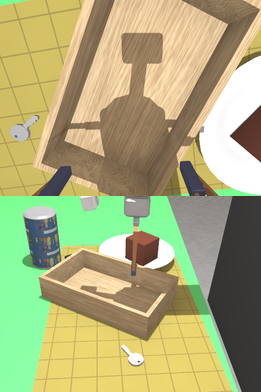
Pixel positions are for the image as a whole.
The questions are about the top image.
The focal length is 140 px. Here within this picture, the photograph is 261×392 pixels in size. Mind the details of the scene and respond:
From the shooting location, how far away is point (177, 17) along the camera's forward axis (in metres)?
0.152

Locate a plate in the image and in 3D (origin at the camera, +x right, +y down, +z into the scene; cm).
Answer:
[241, 99], at (13.4, 0.2, 16.4)

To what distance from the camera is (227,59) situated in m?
0.120

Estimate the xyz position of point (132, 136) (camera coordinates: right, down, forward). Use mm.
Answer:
(3, 51, 190)

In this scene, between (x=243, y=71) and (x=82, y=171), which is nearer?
(x=243, y=71)

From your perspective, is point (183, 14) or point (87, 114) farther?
point (87, 114)

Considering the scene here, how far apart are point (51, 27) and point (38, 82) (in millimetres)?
66

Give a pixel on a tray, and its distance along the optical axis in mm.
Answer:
[141,88], 174 mm

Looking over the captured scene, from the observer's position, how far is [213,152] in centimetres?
17.0

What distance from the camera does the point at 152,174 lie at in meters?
0.180

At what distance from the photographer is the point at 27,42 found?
0.583 ft

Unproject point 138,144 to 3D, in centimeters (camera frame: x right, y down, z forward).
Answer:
(1.1, 6.2, 19.1)

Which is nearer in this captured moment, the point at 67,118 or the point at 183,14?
the point at 183,14

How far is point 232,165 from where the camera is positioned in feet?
0.579

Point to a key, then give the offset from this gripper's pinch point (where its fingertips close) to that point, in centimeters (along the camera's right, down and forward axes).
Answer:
(23, 130), offset (-13.6, -0.9, 9.6)

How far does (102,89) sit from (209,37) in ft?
0.445

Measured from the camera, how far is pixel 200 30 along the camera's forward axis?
152 mm

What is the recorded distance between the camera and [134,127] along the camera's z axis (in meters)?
0.186

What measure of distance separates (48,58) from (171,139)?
0.573 feet

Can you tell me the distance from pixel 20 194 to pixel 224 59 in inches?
12.86
